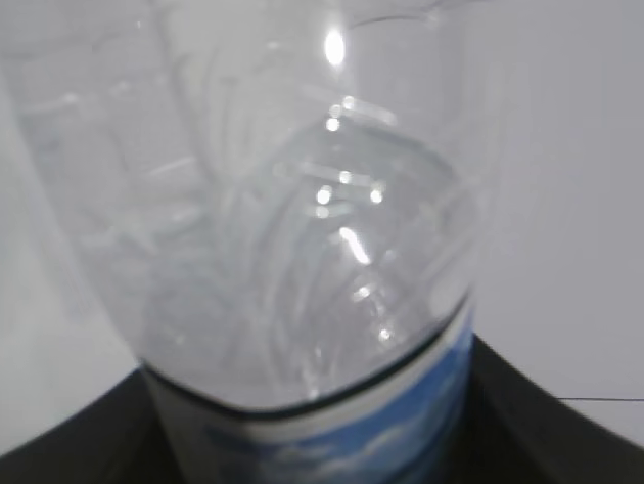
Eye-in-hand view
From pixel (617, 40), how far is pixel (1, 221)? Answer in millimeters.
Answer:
The distance is about 353 millimeters.
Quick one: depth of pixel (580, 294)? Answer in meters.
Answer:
0.304 meters, roughly.
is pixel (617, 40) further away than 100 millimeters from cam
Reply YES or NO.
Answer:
YES.
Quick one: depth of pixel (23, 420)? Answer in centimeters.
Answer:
The camera is 29.2 centimeters from pixel (23, 420).
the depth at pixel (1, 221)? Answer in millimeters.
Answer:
About 289 millimeters from the camera.
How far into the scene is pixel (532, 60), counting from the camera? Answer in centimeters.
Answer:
Its depth is about 27.9 centimeters.
